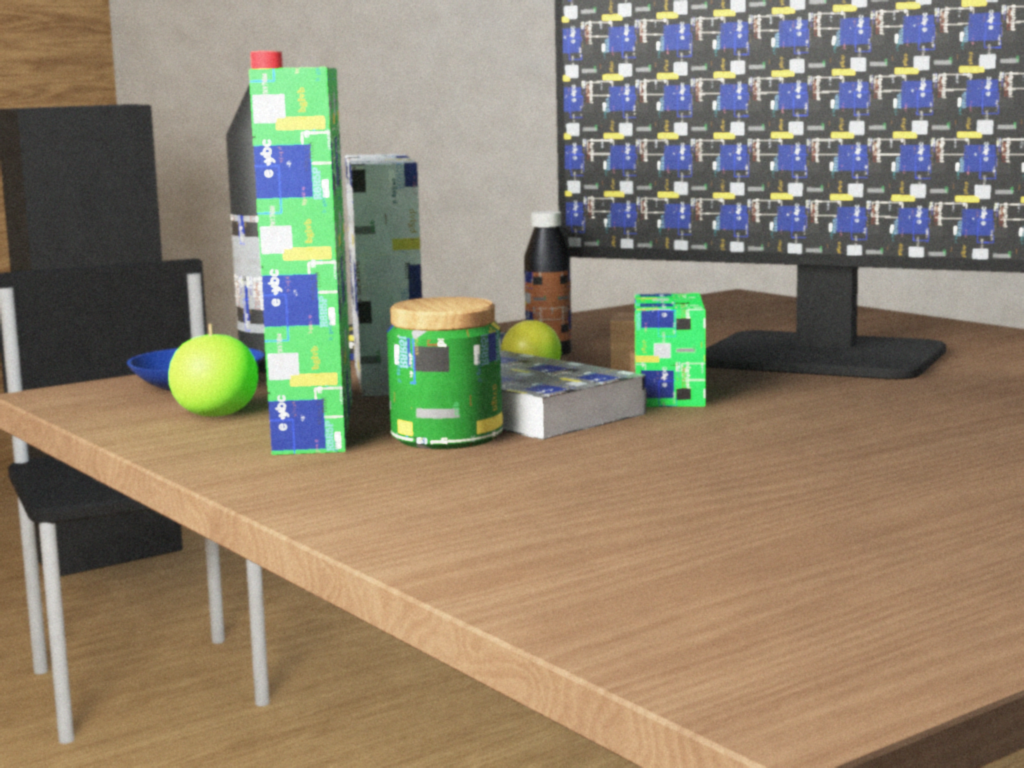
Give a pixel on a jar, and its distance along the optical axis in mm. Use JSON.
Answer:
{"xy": [444, 372], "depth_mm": 1177}

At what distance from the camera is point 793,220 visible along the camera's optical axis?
1.50 metres

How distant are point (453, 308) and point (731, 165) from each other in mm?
453

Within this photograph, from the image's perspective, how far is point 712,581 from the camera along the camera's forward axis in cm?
87.5

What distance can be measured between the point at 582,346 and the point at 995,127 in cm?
46.9

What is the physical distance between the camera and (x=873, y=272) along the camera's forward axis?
176.51 inches

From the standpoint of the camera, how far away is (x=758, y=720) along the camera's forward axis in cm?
68.9

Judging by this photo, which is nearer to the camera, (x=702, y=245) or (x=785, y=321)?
(x=702, y=245)

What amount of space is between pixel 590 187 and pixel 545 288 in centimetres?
12.3

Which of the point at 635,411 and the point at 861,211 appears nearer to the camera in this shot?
the point at 635,411

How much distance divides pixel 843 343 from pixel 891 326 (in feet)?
0.66

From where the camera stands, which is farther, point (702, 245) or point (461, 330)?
point (702, 245)

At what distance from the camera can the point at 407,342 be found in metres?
1.18

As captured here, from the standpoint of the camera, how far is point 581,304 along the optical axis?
4.83 meters

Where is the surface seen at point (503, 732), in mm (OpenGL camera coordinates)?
(-16, -658, -2897)

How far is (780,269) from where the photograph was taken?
15.029 ft

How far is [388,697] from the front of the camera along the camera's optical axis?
307.2 centimetres

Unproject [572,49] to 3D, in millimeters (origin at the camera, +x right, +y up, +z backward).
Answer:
(62, 343, -1571)
